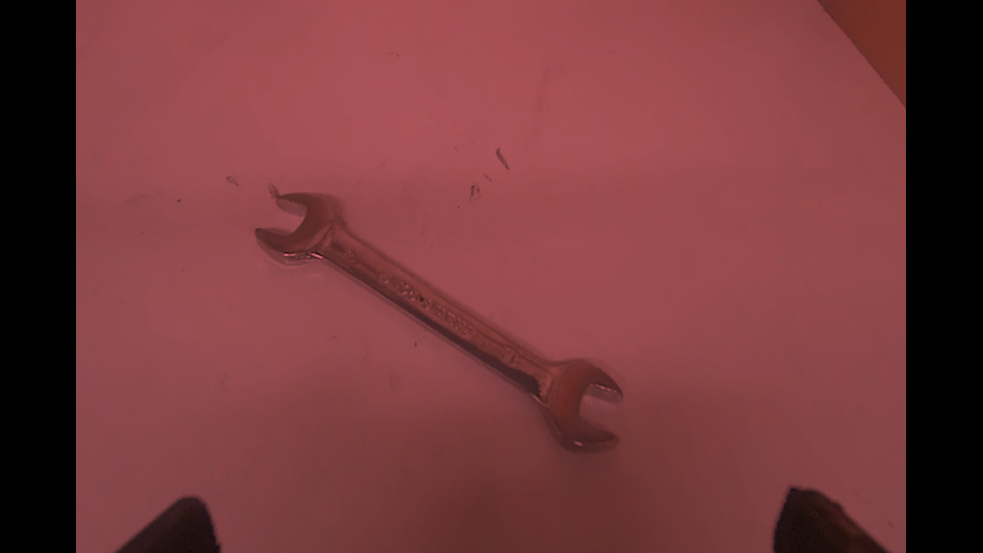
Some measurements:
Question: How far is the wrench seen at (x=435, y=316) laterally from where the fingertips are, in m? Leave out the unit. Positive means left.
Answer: +0.016

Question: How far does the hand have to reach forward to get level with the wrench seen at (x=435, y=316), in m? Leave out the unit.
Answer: 0.101

